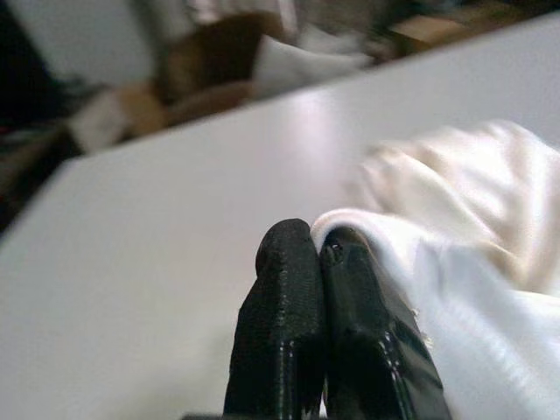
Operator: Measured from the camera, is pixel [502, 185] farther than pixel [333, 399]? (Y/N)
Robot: Y
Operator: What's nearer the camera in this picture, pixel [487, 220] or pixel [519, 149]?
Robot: Pixel [487, 220]
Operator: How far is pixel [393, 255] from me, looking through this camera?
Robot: 8.6 cm
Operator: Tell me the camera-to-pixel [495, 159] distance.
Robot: 18.4 cm
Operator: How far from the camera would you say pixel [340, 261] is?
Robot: 7.4 cm
